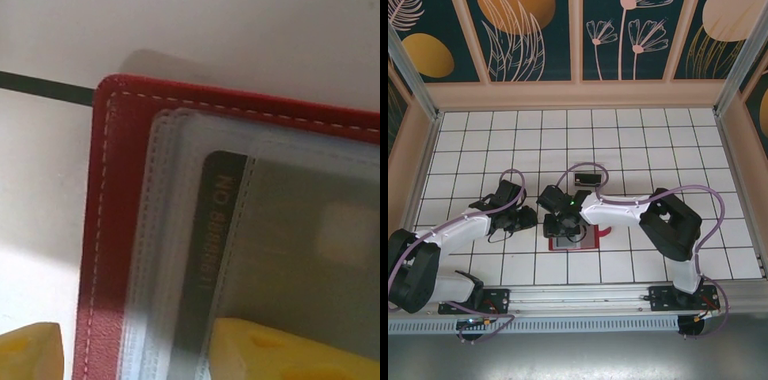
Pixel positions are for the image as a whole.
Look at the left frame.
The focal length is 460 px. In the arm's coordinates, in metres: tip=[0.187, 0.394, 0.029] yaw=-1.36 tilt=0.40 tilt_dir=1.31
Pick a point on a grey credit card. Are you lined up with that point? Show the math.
Grey credit card: pixel (335, 254)
Going straight down, the gripper lands at: (150, 324)
Gap right in the picture: about 0.035 m
Gap up in the picture: about 0.023 m
Picture right, in the arm's axes = (cos(yaw), sin(yaw)) = (cos(-1.36), sin(-1.36)) = (0.209, -0.978)
Picture up, in the arm's axes = (-sin(yaw), cos(yaw)) = (0.978, 0.209)
Move = gap right * picture right + gap up * picture up = 0.035 * (0.209, -0.978) + 0.023 * (0.978, 0.209) = (0.030, -0.029) m
Target = tip + move = (0.187, 0.394) + (0.030, -0.029) = (0.217, 0.365) m
Distance to move = sqrt(0.030^2 + (-0.029)^2) = 0.042 m
Lined up (within 0.02 m)? 0.042 >= 0.02, so no
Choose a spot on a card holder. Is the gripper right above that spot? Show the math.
Card holder: pixel (103, 242)
Going straight down, the gripper lands at: (150, 324)
Gap right in the picture: about -0.012 m
Gap up in the picture: about 0.018 m
Picture right, in the arm's axes = (cos(yaw), sin(yaw)) = (cos(-1.36), sin(-1.36)) = (0.209, -0.978)
Picture up, in the arm's axes = (-sin(yaw), cos(yaw)) = (0.978, 0.209)
Move = gap right * picture right + gap up * picture up = -0.012 * (0.209, -0.978) + 0.018 * (0.978, 0.209) = (0.015, 0.015) m
Target = tip + move = (0.187, 0.394) + (0.015, 0.015) = (0.202, 0.409) m
Distance to move = sqrt(0.015^2 + 0.015^2) = 0.021 m
Lined up (within 0.02 m)? 0.021 >= 0.02, so no
